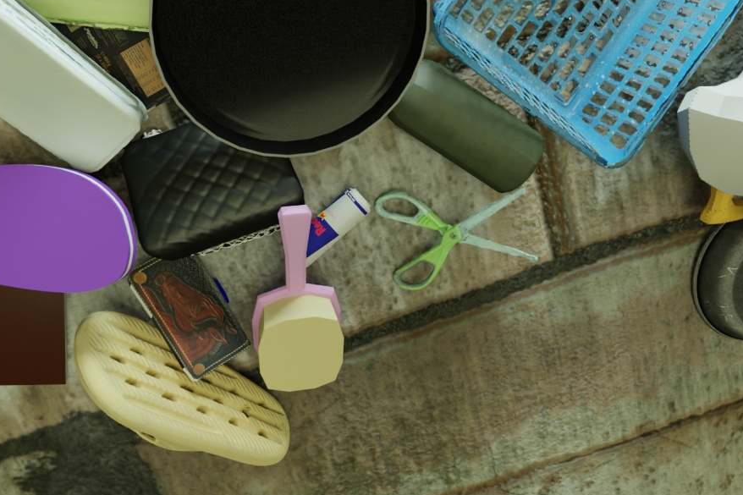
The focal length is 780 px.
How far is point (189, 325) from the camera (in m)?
0.75
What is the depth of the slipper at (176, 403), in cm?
76.8
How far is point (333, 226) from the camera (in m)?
0.77
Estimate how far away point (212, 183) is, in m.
0.68
